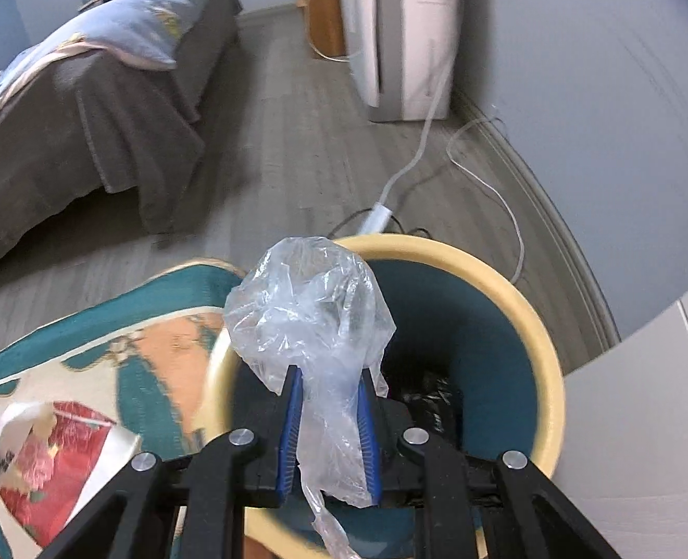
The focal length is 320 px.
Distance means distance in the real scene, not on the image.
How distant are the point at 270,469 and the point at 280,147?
84.1cm

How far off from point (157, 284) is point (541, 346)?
0.35 meters

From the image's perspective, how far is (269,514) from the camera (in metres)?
0.16

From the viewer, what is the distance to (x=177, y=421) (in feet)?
0.70

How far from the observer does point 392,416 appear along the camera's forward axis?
0.286 ft

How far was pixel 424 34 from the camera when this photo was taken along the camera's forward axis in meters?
0.59

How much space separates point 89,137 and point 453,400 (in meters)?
0.75

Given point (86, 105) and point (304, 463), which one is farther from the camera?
point (86, 105)

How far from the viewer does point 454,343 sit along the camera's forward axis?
12.21 inches

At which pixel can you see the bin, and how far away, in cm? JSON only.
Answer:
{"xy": [536, 324], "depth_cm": 21.3}

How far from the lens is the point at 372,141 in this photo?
0.77m

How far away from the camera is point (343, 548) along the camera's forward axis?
0.12m

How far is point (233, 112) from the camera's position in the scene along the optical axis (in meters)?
0.94

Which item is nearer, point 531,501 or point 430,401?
point 531,501

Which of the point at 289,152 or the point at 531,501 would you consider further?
the point at 289,152

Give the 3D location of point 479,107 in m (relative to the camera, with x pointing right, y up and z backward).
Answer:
(0.367, 0.468, -0.718)

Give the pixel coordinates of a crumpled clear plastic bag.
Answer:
(312,319)

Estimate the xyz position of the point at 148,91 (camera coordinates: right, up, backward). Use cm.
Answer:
(-41.5, 42.0, -51.1)

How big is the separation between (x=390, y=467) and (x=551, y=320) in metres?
0.55
